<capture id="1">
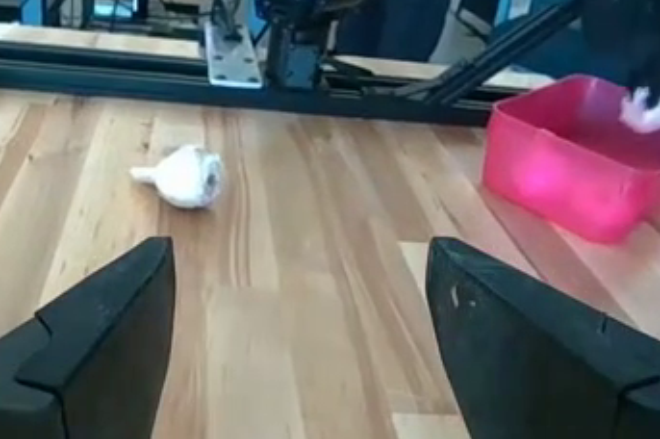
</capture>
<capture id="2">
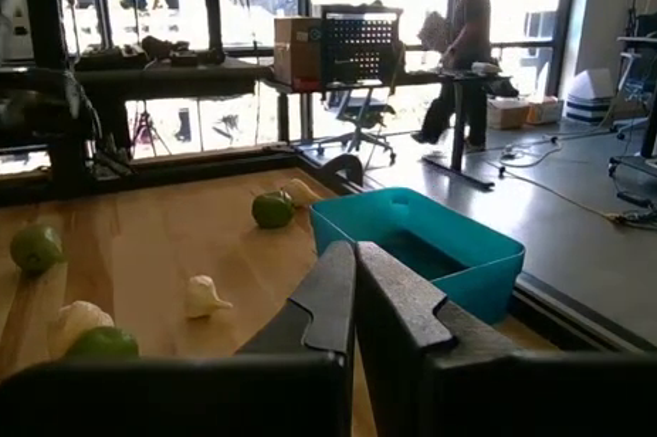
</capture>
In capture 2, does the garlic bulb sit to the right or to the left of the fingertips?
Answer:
left
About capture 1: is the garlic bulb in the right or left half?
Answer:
left
